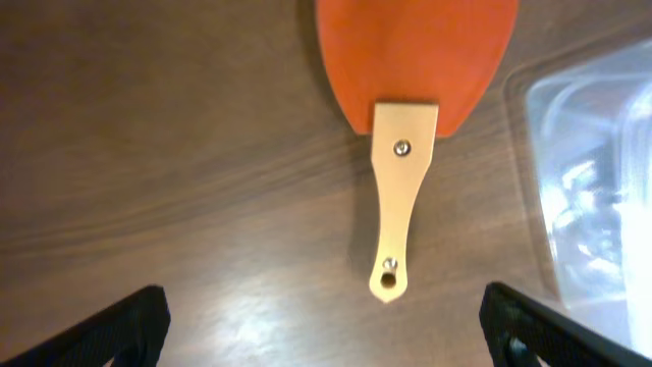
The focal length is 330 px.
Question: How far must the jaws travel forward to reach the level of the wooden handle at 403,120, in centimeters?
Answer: 10.6 centimeters

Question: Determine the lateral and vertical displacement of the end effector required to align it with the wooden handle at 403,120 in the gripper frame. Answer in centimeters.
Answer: right 4.2 centimeters; up 2.4 centimeters

